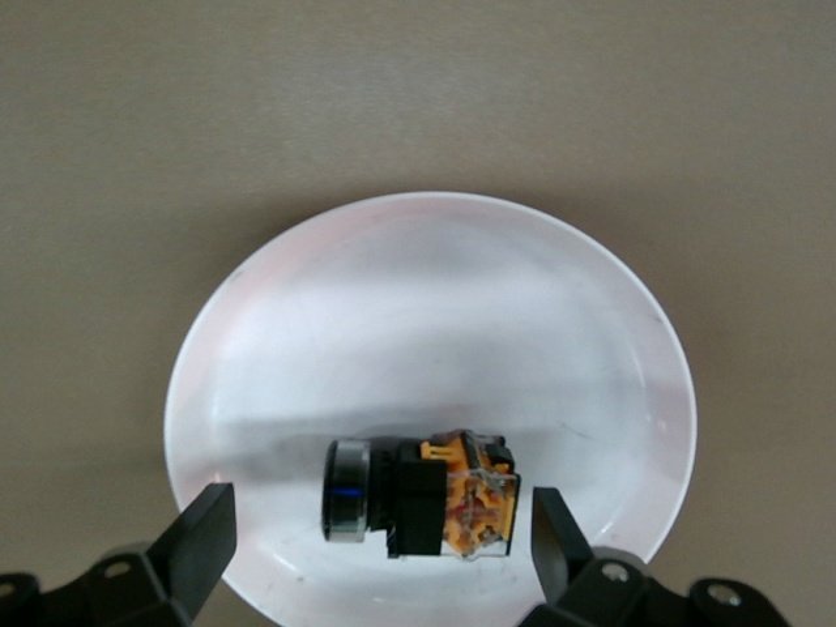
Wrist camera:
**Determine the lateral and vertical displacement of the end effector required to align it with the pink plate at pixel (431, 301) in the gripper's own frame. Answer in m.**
0.015 m to the right, 0.063 m up

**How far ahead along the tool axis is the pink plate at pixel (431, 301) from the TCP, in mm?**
about 23 mm

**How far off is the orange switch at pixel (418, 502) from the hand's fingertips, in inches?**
about 0.4 in

